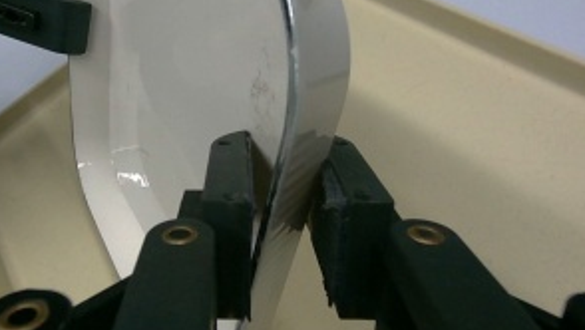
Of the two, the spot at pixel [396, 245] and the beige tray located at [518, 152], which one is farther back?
the beige tray located at [518, 152]
